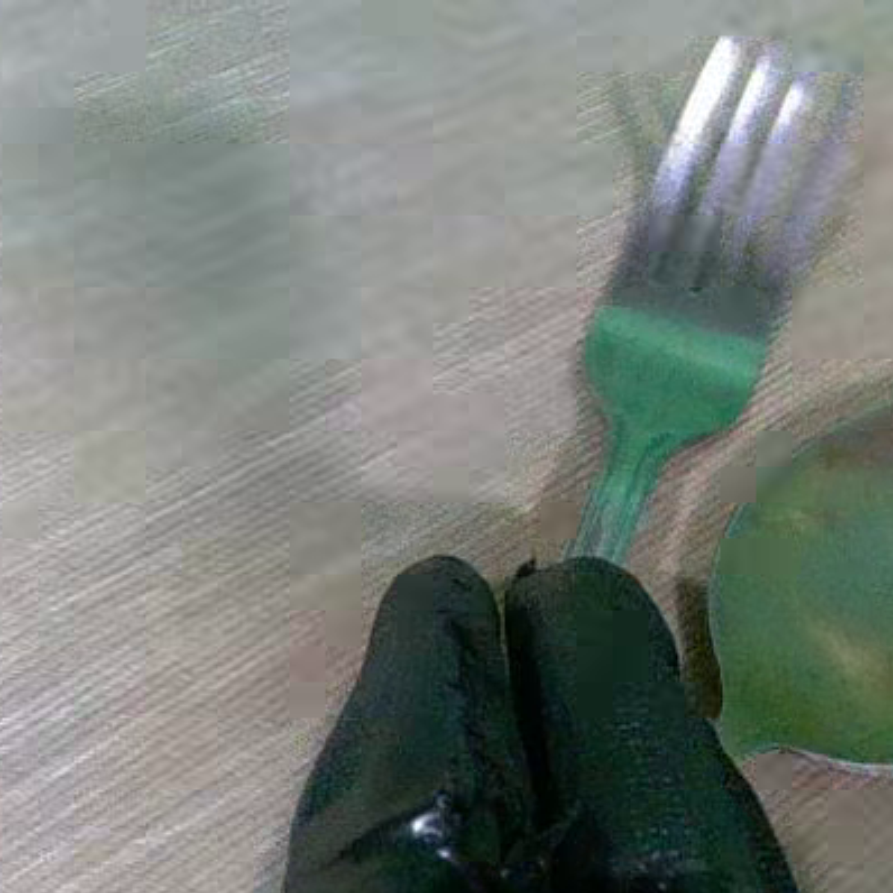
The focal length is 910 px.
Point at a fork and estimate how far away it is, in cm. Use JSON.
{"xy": [734, 218], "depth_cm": 13.0}
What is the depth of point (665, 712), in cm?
6.8
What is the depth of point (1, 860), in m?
0.096
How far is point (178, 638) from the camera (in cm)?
10.6
